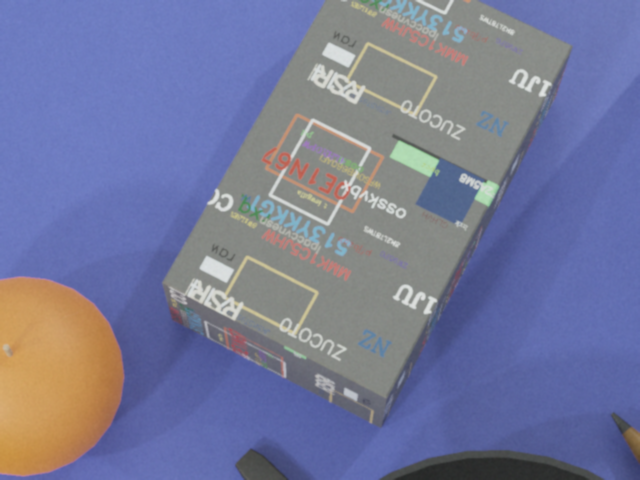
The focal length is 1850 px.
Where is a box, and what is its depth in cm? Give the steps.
Location: (365, 192)
Edges: (255, 121), (480, 239)
Span in the image = sqrt((480 - 255)^2 + (239 - 121)^2) = 254 px
Real span: about 10.8 cm
Distance = focal length * real span / span in the image = 1850 * 10.8 / 254 = 78.7 cm
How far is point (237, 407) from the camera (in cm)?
79.7
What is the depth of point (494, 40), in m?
0.78
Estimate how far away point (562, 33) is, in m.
0.85
